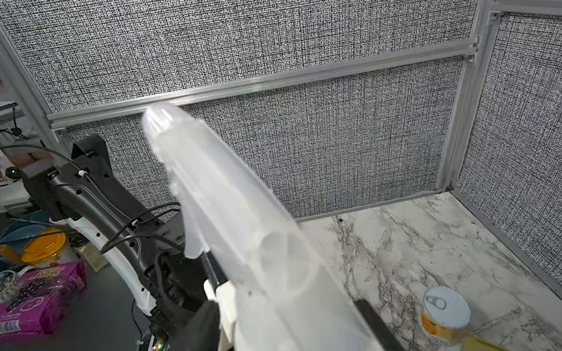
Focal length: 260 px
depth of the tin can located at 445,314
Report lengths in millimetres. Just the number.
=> 462
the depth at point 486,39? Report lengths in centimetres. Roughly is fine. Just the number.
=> 60
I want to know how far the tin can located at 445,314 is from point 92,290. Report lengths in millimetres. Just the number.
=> 812
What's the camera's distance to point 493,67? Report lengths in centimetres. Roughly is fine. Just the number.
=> 60
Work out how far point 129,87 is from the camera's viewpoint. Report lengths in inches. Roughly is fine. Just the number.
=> 24
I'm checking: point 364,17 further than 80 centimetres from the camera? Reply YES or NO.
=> NO
